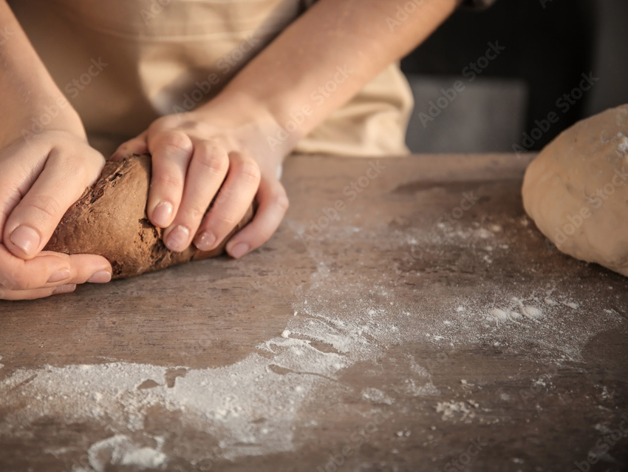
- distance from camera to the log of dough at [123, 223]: 19.0 in
